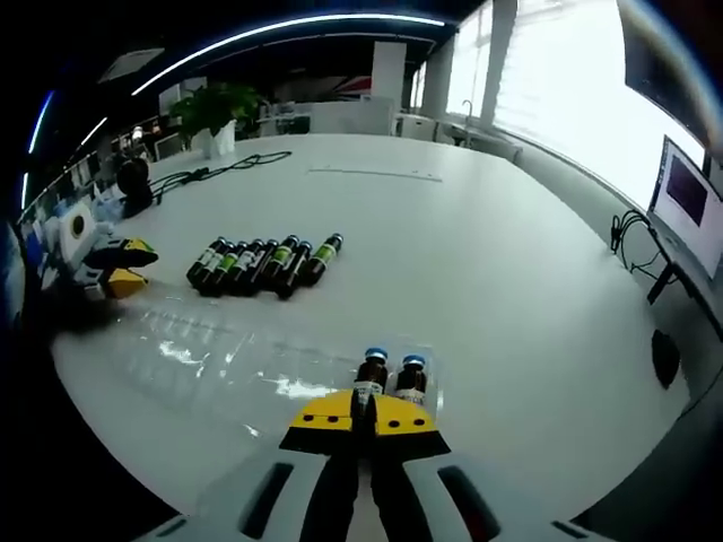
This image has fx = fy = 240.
(1) The large white oval counter near (475, 260) — depth (centimeters)?
Solution: 26.3
(2) Please tell me the depth of the potted plant near (215, 113) as seen from the camera. [centimeters]
Solution: 52.9
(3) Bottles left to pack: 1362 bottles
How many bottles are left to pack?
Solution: There are 1362 bottles left to pack.
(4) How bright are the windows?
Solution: Very bright, overexposed
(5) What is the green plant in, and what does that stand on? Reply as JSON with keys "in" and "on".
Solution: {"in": "white pot", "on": "white table"}
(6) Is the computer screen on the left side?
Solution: No, on the right
